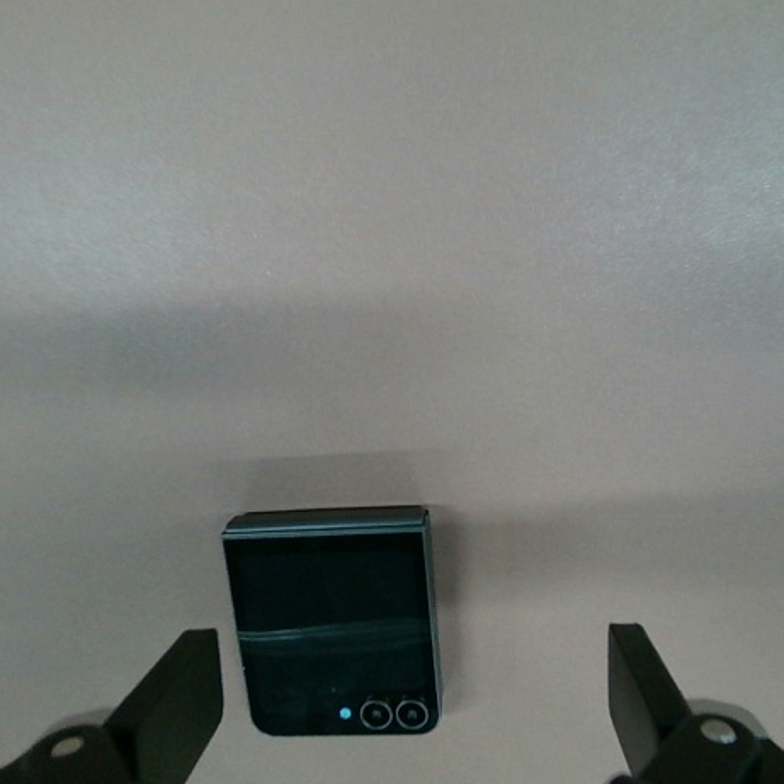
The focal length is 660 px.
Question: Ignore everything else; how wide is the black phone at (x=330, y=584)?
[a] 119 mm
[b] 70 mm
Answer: b

